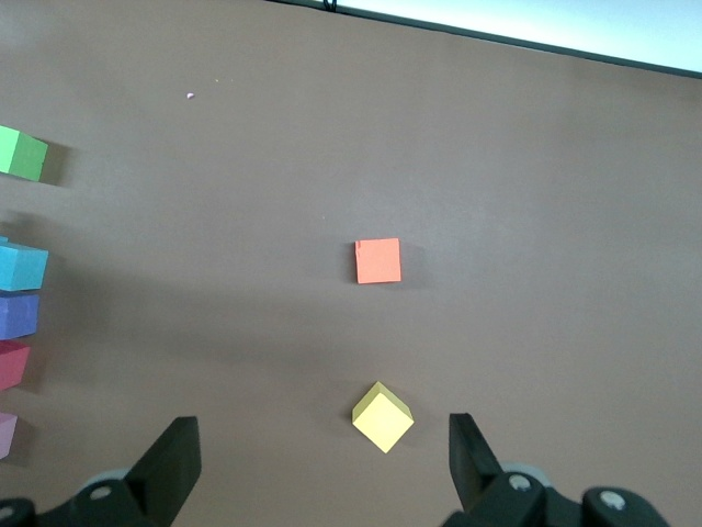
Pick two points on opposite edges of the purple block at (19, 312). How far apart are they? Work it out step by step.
Real span ≈ 6.4 cm
Edges: (19, 292), (19, 336)
Span in the image = 336 - 292 = 44 px
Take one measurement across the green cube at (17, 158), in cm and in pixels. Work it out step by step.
Real span ≈ 5.8 cm
Edges: (14, 174), (24, 134)
Span in the image = √((24 - 14)² + (174 - 134)²) = 41 px
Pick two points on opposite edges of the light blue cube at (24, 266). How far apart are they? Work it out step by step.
Real span ≈ 6.2 cm
Edges: (24, 246), (24, 289)
Span in the image = 289 - 246 = 43 px
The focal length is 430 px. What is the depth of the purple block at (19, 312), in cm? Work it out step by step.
Distance = focal length × real span / span in the image = 430 × 6.4 / 44 = 62.5 cm
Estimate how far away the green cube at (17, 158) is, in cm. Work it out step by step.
Distance = focal length × real span / span in the image = 430 × 5.8 / 41 = 60.8 cm
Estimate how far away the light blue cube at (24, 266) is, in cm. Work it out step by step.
Distance = focal length × real span / span in the image = 430 × 6.2 / 43 = 62.0 cm
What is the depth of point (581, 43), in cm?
62.1
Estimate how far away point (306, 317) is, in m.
0.64
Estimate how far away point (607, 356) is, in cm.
64.7
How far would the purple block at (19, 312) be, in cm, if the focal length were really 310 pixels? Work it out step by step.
Distance = focal length × real span / span in the image = 310 × 6.4 / 44 = 45.1 cm
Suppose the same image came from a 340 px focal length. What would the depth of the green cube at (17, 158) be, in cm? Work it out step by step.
Distance = focal length × real span / span in the image = 340 × 5.8 / 41 = 48.1 cm
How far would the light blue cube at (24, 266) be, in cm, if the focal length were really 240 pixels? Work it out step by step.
Distance = focal length × real span / span in the image = 240 × 6.2 / 43 = 34.6 cm
